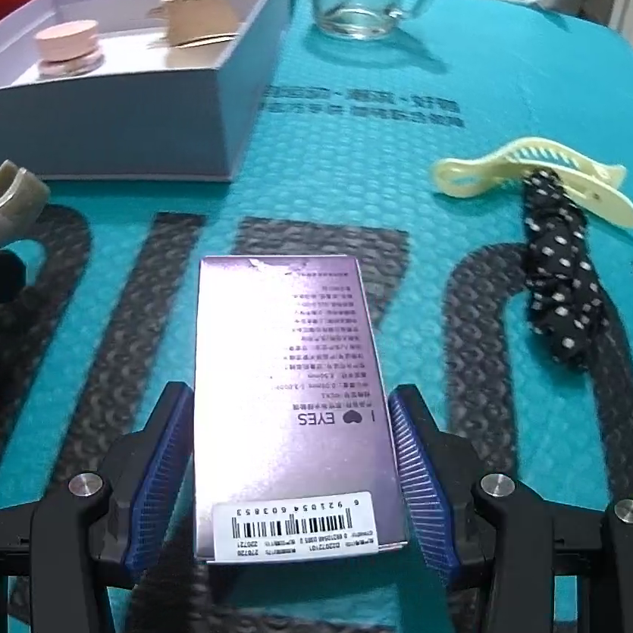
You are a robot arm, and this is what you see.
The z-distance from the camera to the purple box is 4 in.
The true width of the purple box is 2 in.
